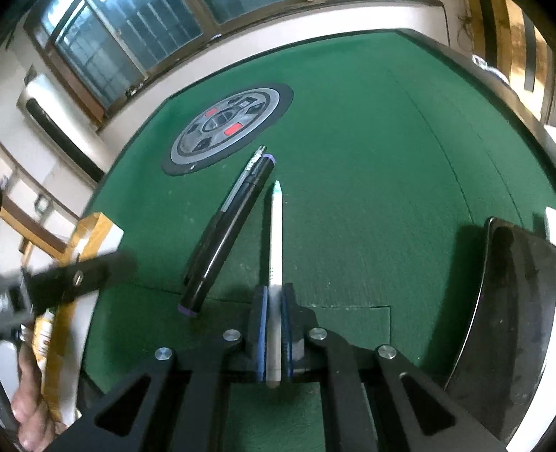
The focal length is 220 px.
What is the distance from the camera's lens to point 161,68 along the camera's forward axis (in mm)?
1125

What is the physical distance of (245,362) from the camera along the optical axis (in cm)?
6.7

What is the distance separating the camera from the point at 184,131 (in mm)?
349

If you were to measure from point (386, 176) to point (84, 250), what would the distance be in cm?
31.4

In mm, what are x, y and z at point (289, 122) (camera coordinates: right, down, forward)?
(13, -116, 229)

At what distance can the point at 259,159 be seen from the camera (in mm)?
188

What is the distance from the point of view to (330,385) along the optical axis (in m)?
0.051

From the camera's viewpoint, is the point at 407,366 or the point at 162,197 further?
the point at 162,197

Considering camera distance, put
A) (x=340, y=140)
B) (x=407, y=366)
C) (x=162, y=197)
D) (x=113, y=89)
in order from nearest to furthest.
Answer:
(x=407, y=366), (x=340, y=140), (x=162, y=197), (x=113, y=89)

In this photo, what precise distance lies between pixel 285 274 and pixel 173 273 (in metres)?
0.101

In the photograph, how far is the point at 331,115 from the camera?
211 millimetres

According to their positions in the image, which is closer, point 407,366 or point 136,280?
point 407,366

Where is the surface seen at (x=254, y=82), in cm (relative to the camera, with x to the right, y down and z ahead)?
(-4.5, -28.4, 36.9)

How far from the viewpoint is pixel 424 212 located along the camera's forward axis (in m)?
0.120

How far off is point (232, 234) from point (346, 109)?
0.580 feet

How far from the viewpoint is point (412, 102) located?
181 mm

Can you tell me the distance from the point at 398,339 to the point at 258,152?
19.2 centimetres

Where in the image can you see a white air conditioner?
(49, 113)
